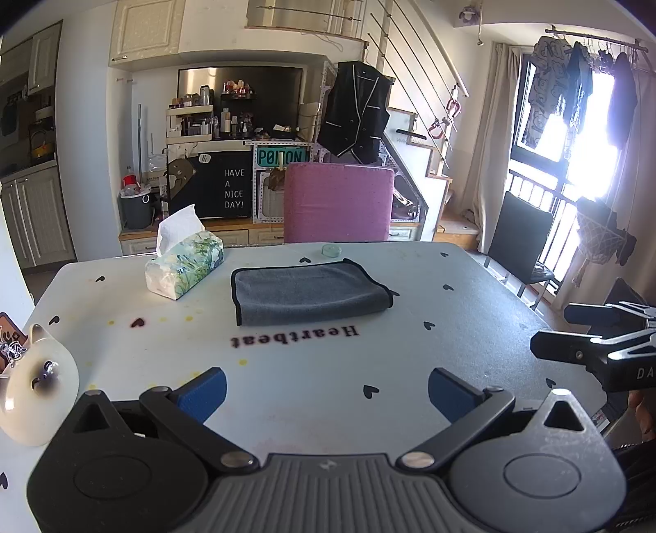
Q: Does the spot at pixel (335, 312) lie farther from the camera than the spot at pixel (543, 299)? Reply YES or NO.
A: NO
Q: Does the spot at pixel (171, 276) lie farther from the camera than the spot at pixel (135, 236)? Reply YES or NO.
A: NO
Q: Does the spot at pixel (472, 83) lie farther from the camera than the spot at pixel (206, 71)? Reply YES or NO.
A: YES
